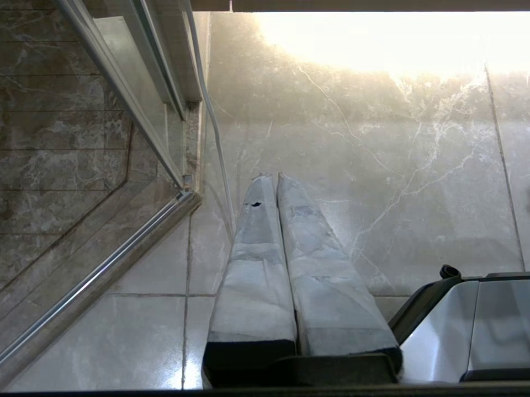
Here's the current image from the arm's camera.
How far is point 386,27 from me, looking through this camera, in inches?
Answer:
28.4in
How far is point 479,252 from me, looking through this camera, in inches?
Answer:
23.8in
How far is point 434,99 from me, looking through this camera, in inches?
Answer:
26.9in
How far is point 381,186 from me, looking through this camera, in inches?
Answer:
24.7in
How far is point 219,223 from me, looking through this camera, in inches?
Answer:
23.1in
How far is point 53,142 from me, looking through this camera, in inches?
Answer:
23.0in
